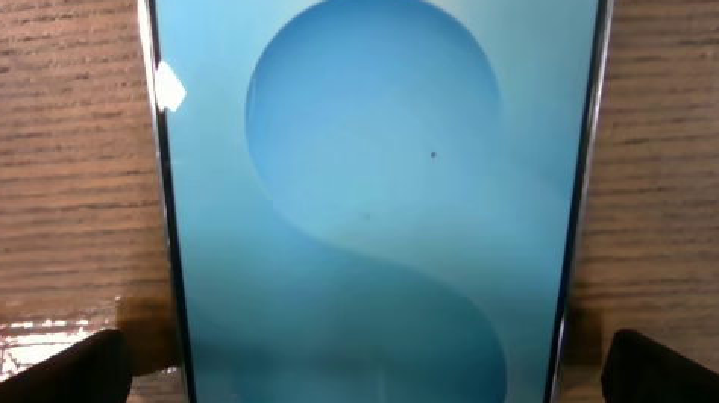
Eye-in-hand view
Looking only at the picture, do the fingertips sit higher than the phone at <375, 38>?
No.

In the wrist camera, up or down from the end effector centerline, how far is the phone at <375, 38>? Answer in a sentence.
That's 2.3 inches up, gripper frame.

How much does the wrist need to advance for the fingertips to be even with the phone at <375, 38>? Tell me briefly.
0.4 inches from the fingertips.

